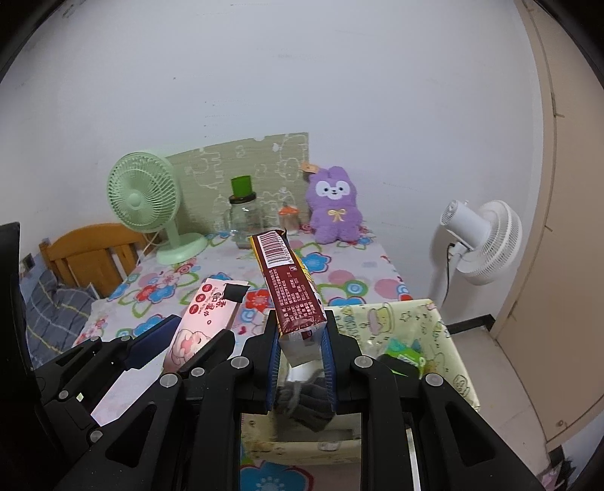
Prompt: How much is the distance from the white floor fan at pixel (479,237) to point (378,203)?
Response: 14 in

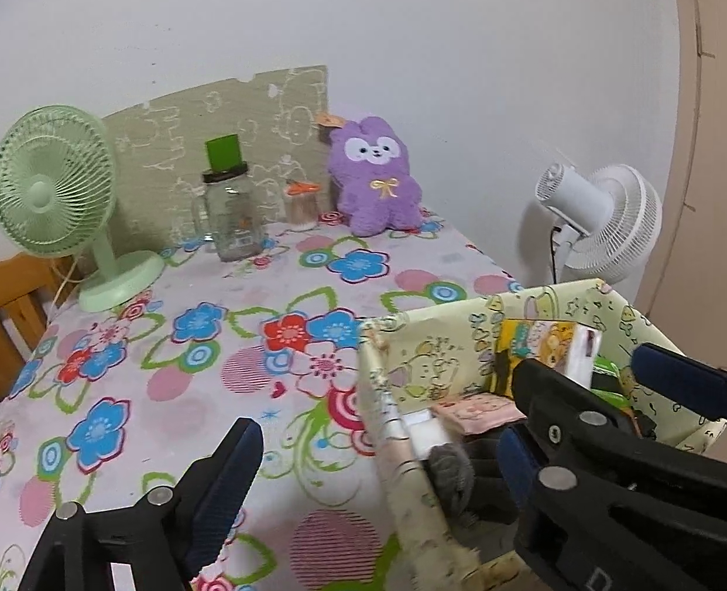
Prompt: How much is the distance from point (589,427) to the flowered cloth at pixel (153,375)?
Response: 15 in

